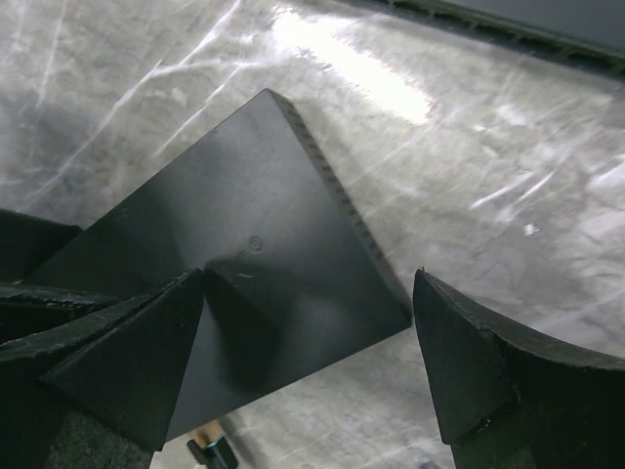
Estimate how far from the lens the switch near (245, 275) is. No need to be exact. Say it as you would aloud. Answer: Fifteen centimetres.
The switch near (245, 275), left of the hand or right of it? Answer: Left.
